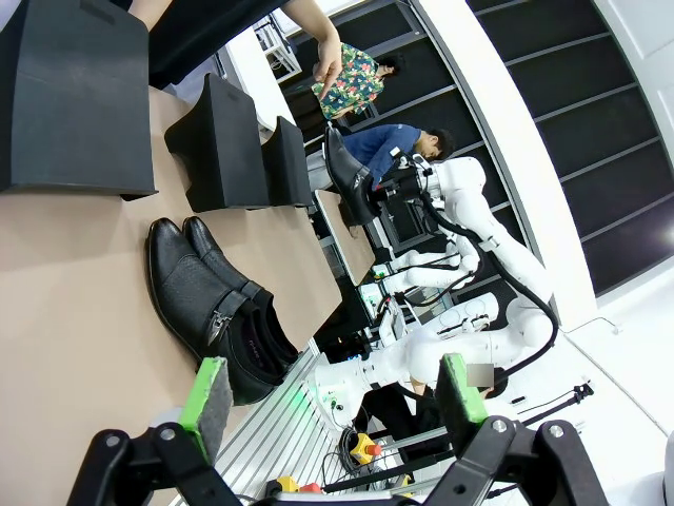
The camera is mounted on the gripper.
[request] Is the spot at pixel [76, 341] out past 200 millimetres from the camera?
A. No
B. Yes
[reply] B
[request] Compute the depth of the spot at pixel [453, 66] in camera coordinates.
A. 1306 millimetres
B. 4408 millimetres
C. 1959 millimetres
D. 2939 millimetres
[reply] B
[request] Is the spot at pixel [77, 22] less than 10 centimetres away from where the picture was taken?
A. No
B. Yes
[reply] A
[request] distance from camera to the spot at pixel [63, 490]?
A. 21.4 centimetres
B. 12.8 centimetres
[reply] A
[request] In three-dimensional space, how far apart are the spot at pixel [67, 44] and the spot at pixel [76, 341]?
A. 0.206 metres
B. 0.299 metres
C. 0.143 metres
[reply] B
